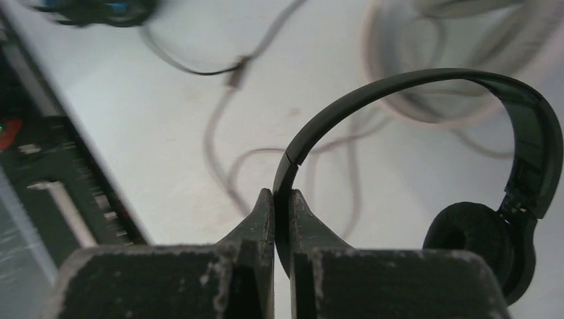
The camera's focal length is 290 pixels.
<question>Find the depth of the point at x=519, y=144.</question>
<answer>6.4 in.</answer>
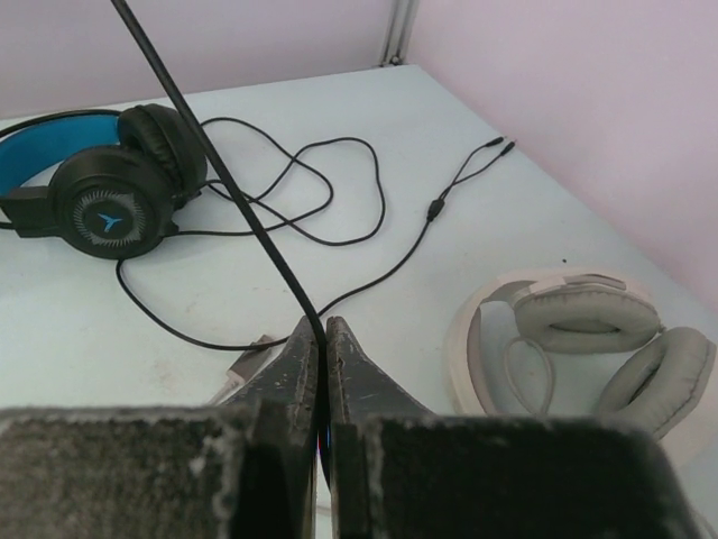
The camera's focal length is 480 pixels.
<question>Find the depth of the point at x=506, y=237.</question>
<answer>21.9 in.</answer>
